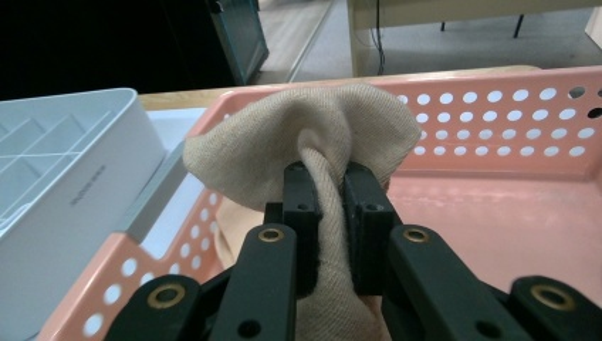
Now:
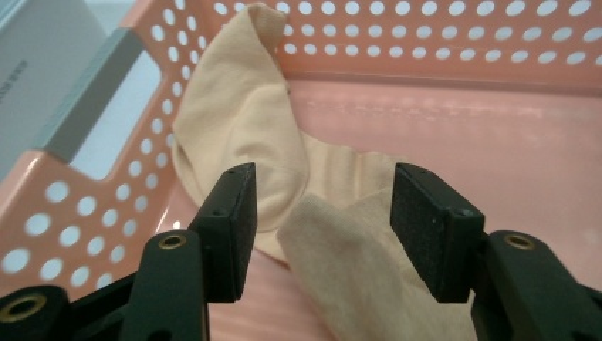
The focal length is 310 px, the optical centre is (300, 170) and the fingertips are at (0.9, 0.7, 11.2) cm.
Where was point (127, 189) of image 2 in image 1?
[177, 268]
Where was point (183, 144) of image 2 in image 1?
[224, 230]
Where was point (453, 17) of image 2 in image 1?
[464, 123]
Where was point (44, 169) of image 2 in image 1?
[123, 248]
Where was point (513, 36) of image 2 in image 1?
[517, 135]
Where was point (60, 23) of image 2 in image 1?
[134, 136]
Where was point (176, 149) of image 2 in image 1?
[218, 235]
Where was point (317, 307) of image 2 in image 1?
out of view
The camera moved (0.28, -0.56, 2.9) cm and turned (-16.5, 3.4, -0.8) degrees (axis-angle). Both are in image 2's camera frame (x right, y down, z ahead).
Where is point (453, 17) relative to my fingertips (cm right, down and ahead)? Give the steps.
Match in image 1: (464, 123)
Lens distortion: small
With the camera's turn undone = (464, 123) rotated by (16.5, -3.4, 0.8) degrees = (456, 30)
Shift in y = 30 - 17 = 13 px
Pixels from centre = 30 - 170 = -140 px
Depth = (focal length * move down - pixels from centre * move ahead) / shift = (310 * (-0.56) - (-140) * 2.9) / 13 = (-173.6 - (-406)) / 13 = 232.4 / 13 = 17.9 cm
Right of the camera ≈ 8.9 cm
Down from the camera ≈ -8.9 cm
Offset = (right, down, depth) - fingertips = (8.9, -8.9, 17.9) - (0.9, 0.7, 11.2) = (8.0, -9.6, 6.7) cm
Would the fingertips close on that exact spot? no
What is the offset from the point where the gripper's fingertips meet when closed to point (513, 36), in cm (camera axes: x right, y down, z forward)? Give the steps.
Match in image 1: (517, 135)
Lens distortion: small
With the camera's turn undone = (517, 135) rotated by (16.5, -3.4, 0.8) degrees = (507, 45)
Shift in y = 45 - 36 = 9 px, too small to triangulate
Estimated depth ≈ 18.1 cm
Right of the camera ≈ 12.6 cm
Down from the camera ≈ -7.9 cm
Offset = (right, down, depth) - fingertips = (12.6, -7.9, 18.1) - (0.9, 0.7, 11.2) = (11.7, -8.6, 6.9) cm
Would the fingertips close on that exact spot? no
